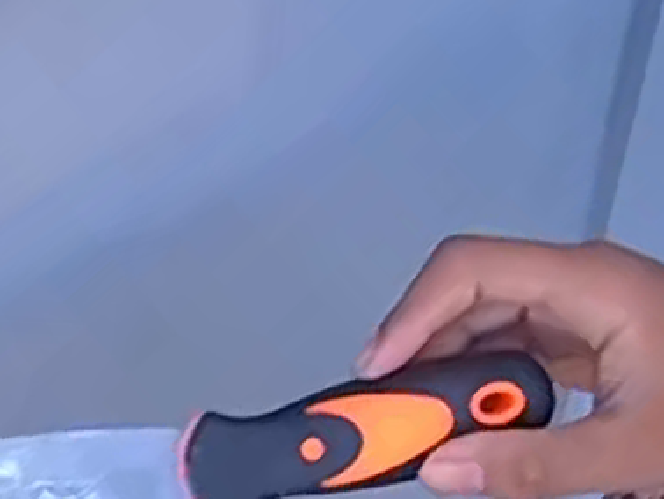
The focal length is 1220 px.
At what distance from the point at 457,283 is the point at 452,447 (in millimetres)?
47

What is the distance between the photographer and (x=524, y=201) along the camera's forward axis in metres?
0.601

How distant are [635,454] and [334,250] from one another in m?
0.229

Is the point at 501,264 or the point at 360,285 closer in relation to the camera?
the point at 501,264

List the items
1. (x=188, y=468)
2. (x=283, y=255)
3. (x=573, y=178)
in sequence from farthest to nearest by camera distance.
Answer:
1. (x=573, y=178)
2. (x=283, y=255)
3. (x=188, y=468)

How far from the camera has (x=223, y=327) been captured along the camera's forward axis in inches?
20.83

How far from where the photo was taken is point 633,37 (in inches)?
21.69

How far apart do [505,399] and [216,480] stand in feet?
0.292

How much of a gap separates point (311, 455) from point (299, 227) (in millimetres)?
191

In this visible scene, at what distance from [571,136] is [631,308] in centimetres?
23.7

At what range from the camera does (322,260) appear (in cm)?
55.1

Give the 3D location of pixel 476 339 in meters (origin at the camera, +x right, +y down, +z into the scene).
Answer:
(0.046, 0.029, 0.386)

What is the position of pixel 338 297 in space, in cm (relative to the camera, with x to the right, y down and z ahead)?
(0.3, 2.2, 56.6)

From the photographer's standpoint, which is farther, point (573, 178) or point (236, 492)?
point (573, 178)

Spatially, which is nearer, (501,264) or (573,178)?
(501,264)

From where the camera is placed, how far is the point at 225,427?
1.173 feet

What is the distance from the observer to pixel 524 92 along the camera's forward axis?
54.9cm

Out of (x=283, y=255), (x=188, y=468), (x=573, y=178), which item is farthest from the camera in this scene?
(x=573, y=178)

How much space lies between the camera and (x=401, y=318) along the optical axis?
0.361 m

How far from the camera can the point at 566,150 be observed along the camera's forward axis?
58.9cm

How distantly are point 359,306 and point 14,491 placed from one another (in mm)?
248

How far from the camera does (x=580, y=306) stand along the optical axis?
1.172 ft

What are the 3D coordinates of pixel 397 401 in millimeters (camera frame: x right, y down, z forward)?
(19, 45, 359)
